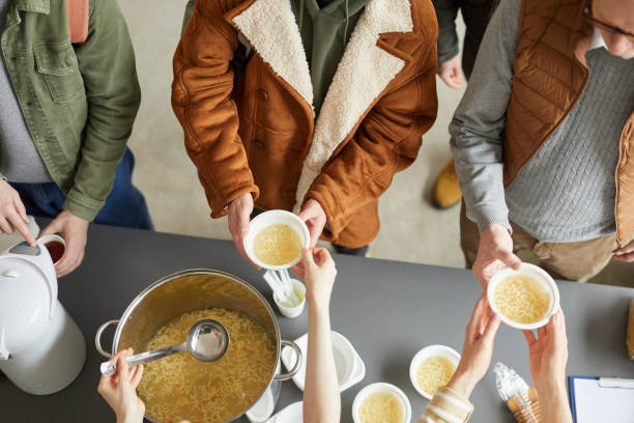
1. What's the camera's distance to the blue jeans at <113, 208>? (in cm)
Close to 160.2 cm.
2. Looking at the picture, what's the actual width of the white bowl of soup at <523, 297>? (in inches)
Best guess: 4.5 in.
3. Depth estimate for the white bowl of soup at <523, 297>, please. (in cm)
About 119.5 cm from the camera.
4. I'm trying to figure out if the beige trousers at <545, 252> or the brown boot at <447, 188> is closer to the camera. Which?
The beige trousers is in front.
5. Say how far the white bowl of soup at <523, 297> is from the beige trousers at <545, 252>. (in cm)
Just about 34.9 cm.
